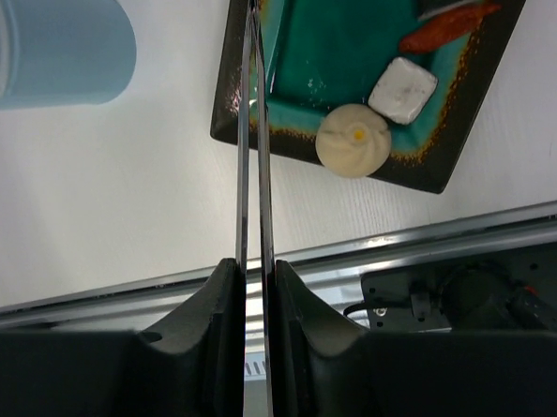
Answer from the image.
Which gripper side, left or right, should face the white cube at (x=401, y=93) for a sideways push, as the camera sees it?
A) left B) right
B

To centre the white cube at (x=401, y=93) by extending the frame, which side should I extend, left or right?
A) right B) left
A

